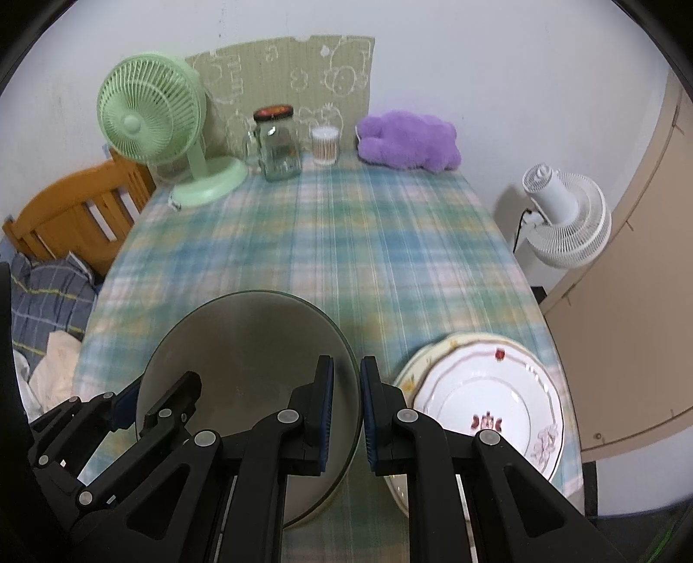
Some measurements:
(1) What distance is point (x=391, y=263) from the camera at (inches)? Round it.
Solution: 14 in, roughly.
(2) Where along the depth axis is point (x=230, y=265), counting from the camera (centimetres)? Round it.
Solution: Roughly 35 cm.
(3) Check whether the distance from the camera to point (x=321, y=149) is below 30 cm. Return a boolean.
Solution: false
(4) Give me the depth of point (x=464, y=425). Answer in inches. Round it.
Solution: Maybe 8 in.
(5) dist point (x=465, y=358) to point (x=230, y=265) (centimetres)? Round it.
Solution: The distance is about 31 cm.
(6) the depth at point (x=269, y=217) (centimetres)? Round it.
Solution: 40 cm or so.
